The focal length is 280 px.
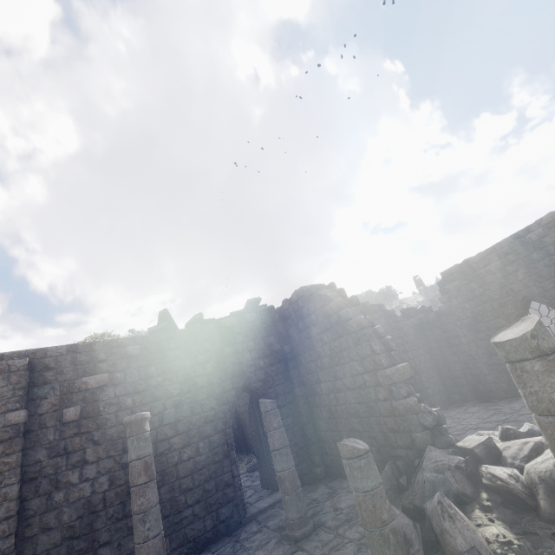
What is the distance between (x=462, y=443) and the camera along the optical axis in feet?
21.8

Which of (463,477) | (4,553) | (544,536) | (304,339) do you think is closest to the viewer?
(544,536)

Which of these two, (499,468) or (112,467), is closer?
(499,468)

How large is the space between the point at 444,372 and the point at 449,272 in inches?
224

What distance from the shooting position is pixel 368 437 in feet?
28.2

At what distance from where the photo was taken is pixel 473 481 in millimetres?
5770

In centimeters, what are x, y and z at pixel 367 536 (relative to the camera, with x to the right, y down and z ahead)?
(153, 441, 473)

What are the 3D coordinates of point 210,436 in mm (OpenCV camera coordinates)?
(-2378, 5631, 9820)

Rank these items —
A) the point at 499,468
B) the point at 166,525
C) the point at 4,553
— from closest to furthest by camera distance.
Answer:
1. the point at 499,468
2. the point at 4,553
3. the point at 166,525

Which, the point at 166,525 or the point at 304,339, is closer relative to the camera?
the point at 166,525

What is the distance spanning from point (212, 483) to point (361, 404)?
5592mm

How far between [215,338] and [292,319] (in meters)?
3.37

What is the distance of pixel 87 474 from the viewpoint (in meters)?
8.05

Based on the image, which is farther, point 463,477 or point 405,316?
point 405,316

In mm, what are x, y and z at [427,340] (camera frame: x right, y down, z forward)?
(8962, 3767, 16625)

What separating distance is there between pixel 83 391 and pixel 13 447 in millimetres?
1914

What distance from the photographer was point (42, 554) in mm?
7109

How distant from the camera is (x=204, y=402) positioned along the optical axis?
10242mm

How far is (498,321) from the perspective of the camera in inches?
537

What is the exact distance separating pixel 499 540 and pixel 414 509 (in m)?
1.59

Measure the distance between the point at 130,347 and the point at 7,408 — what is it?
3.37 m

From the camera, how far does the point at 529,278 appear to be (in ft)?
40.8

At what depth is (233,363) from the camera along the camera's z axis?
11.3m
